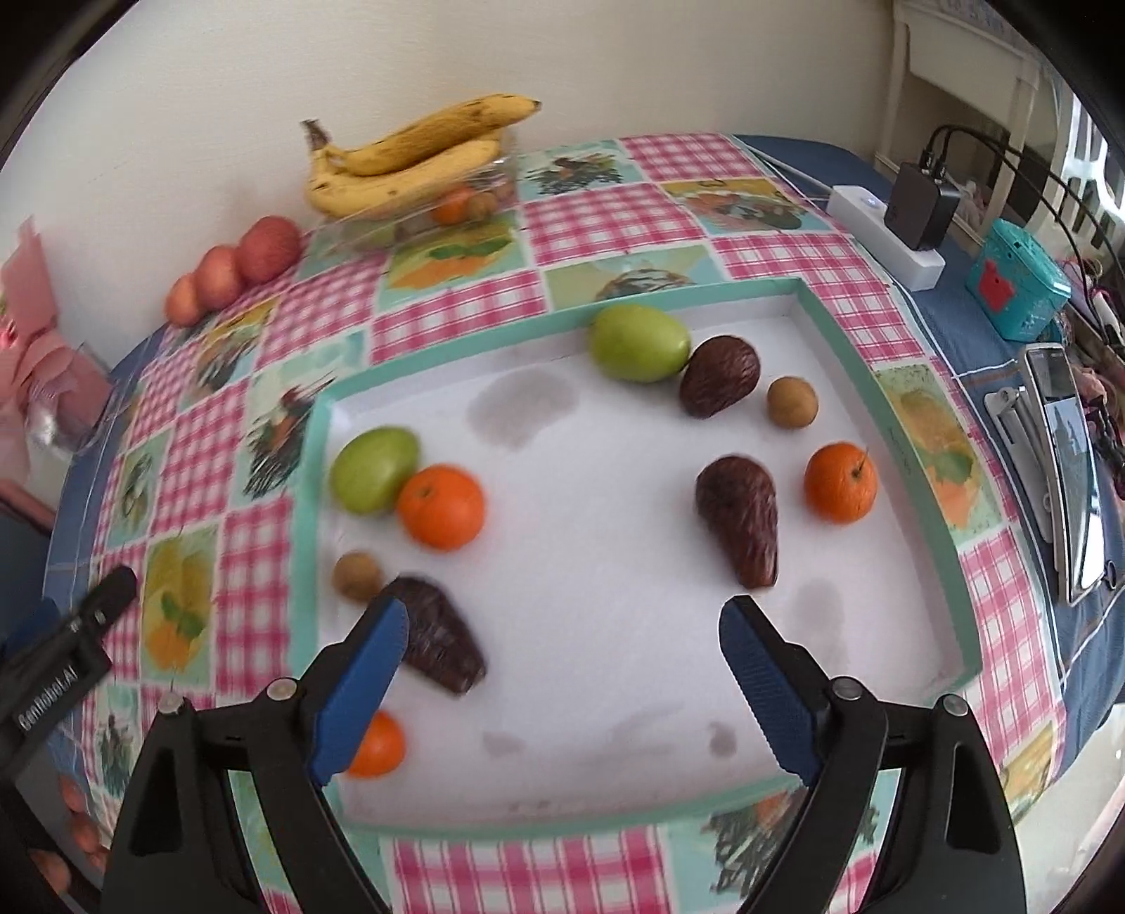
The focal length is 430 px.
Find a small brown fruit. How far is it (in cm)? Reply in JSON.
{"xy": [357, 576], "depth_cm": 17.5}
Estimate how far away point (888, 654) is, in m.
0.141
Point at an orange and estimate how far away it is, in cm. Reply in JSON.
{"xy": [439, 505], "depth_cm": 17.1}
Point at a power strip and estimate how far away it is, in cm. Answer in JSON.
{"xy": [853, 204], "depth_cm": 24.2}
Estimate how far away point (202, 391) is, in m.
0.296
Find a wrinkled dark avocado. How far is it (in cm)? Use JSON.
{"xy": [736, 496], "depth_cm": 15.6}
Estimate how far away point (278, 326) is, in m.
0.304
